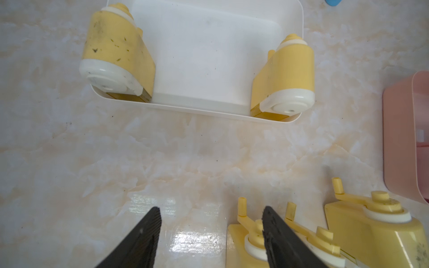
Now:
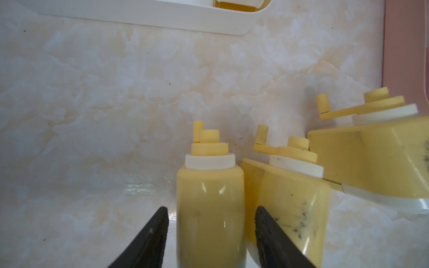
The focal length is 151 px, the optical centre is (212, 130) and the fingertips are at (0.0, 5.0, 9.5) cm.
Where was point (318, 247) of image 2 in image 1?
out of view
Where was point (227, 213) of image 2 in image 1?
out of view
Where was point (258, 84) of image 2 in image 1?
[285, 162]
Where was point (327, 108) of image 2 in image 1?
[341, 191]
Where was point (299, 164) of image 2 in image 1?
[328, 257]
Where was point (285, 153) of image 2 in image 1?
[317, 244]
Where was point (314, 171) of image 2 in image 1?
[338, 263]
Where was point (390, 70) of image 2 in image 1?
[389, 156]
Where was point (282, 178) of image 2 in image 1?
out of view
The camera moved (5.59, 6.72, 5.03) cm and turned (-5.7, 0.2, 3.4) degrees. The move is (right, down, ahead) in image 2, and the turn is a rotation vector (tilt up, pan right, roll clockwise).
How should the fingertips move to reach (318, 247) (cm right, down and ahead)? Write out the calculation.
Match in image 1: out of view, so can't triangulate
Depth by eye ≈ 8.9 cm
Right of the camera ≈ 6.3 cm
Down from the camera ≈ 6.5 cm
From the fingertips = (right, down, depth) − fingertips = (6.3, 6.5, 8.9) − (0.0, 5.0, 9.5) = (6.3, 1.5, -0.6) cm
If I closed now, would that point be between the fingertips? no
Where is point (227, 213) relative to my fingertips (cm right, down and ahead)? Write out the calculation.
Match in image 1: out of view, so can't triangulate
Depth by eye ≈ 8.5 cm
Right of the camera ≈ 0.8 cm
Down from the camera ≈ 4.4 cm
From the fingertips = (right, down, depth) − fingertips = (0.8, 4.4, 8.5) − (0.0, 5.0, 9.5) = (0.8, -0.6, -1.0) cm
If I closed now, would that point be between the fingertips? maybe
